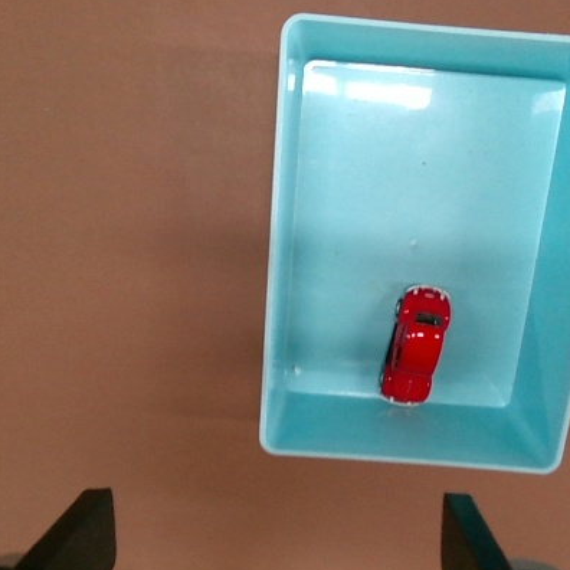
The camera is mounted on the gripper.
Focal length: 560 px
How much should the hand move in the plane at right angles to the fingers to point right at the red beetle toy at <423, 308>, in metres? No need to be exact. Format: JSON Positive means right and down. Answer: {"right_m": 0.10, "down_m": -0.02}
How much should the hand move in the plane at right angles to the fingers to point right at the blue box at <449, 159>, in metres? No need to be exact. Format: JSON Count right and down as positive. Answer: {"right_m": 0.13, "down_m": -0.15}
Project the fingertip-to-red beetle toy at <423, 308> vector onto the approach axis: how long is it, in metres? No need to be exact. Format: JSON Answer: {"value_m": 0.32}
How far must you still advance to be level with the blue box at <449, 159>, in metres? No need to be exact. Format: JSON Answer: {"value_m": 0.33}
